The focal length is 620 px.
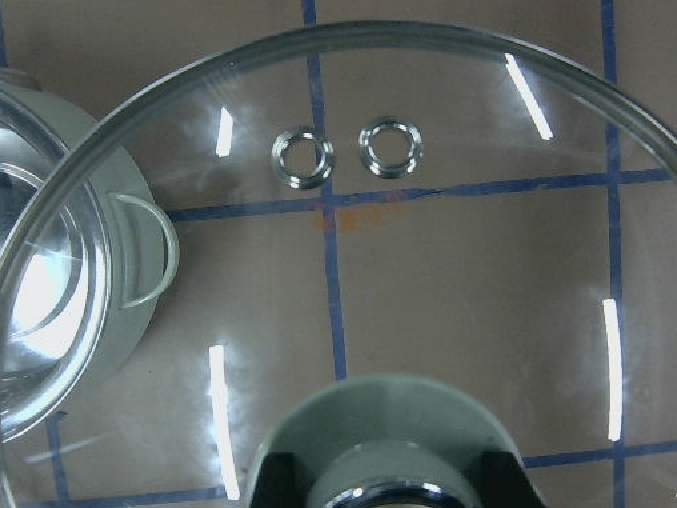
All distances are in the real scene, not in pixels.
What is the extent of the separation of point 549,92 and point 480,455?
0.342 feet

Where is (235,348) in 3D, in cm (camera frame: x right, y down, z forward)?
(-8.5, 7.8, 50.8)

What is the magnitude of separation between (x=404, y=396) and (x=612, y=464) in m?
0.459

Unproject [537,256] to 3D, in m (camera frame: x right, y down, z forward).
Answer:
(0.164, 0.002, 0.504)

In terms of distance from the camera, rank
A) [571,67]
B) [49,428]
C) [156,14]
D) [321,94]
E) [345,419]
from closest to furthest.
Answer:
[345,419] < [571,67] < [321,94] < [156,14] < [49,428]

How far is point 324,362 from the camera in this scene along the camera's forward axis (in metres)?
0.511

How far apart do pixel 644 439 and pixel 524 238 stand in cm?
20.4

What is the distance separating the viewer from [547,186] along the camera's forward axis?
499 mm

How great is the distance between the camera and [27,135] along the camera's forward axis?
368mm

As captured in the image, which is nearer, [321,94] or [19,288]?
[19,288]

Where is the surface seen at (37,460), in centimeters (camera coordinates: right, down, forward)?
(-25.0, 17.2, 51.2)

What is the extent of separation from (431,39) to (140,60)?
372 mm

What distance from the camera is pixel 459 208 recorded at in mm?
499

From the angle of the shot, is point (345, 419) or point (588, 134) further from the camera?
point (588, 134)

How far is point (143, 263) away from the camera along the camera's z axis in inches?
15.95

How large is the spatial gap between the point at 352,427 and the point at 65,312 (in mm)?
372

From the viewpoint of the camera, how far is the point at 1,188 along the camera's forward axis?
450 millimetres

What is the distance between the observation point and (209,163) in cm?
47.8

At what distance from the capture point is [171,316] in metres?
0.505

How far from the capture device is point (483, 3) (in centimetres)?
48.4

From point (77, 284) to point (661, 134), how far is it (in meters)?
0.405

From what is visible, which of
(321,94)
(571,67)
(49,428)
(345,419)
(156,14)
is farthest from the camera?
(49,428)

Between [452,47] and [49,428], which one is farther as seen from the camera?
[49,428]
